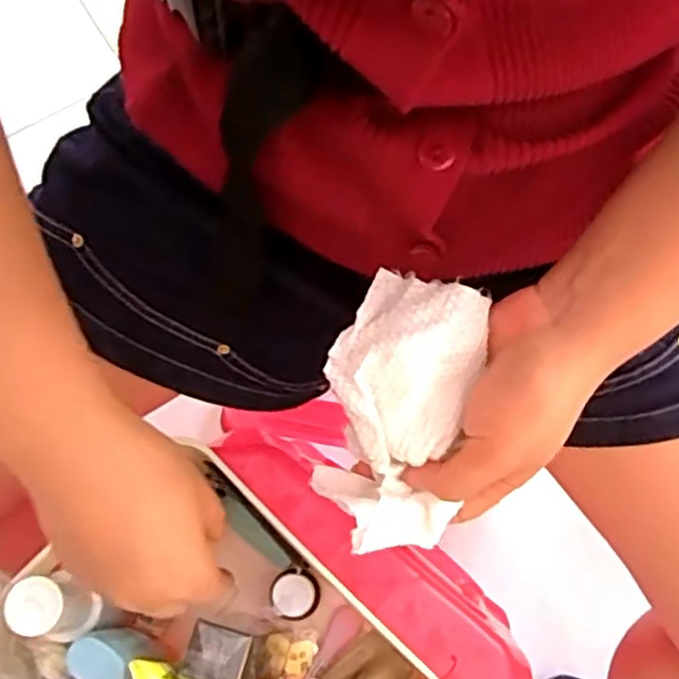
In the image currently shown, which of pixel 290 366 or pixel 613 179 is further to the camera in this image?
pixel 290 366

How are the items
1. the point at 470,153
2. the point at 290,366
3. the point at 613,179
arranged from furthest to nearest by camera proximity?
the point at 290,366, the point at 613,179, the point at 470,153

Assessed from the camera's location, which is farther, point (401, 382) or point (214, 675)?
point (214, 675)

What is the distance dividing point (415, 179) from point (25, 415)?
181 millimetres

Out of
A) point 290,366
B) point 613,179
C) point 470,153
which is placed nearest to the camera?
point 470,153

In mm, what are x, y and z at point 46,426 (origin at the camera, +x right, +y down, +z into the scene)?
(-113, 34, 277)

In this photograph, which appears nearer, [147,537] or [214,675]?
[147,537]

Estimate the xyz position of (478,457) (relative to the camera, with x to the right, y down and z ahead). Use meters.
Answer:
(0.059, 0.050, 0.295)

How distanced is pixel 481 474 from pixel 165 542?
0.447ft

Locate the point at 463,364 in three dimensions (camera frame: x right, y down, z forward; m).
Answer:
(0.056, 0.011, 0.314)

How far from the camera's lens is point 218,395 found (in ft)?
1.555

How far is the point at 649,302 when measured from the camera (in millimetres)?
275

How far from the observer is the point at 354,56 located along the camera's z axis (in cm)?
24.7

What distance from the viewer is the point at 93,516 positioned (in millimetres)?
284

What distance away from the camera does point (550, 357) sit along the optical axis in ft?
0.934

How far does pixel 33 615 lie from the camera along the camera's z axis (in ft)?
1.120

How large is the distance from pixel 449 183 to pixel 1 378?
0.190 metres

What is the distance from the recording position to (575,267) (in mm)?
295

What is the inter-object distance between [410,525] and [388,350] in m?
0.085

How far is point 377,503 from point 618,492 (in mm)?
222

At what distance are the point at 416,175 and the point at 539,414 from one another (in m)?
0.111

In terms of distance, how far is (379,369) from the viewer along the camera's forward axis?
12.15 inches

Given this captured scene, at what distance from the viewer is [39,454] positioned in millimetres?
277
